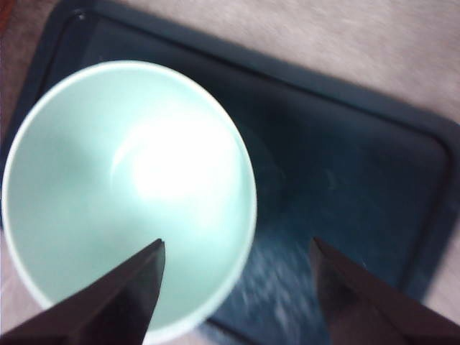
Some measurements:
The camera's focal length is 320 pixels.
If you ran np.flipud on the photo, which side would the dark tray at (x=356, y=167) appear on, left or right? Right
If this picture were projected onto a translucent screen, which side would the teal bowl at (x=126, y=158) be on for someone watching from behind it: right or left? Right
